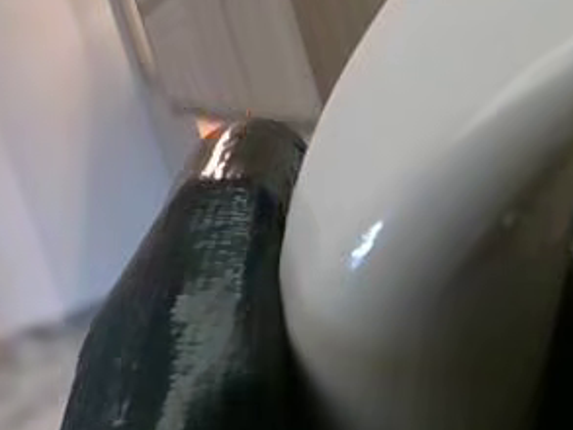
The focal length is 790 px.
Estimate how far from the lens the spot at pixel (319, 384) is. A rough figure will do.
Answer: About 6 cm.
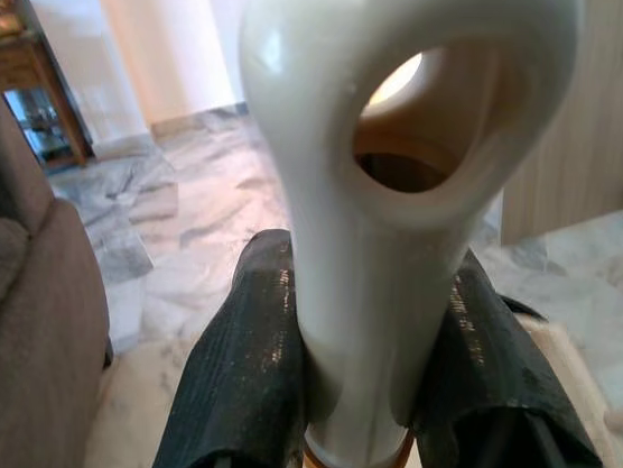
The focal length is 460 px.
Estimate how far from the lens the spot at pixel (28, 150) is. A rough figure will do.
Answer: About 98 cm.
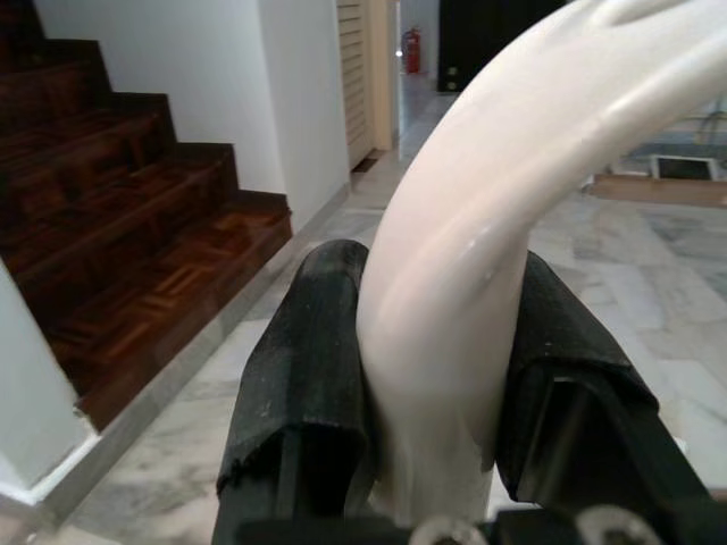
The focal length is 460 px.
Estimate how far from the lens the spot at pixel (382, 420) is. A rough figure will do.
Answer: About 6 cm.
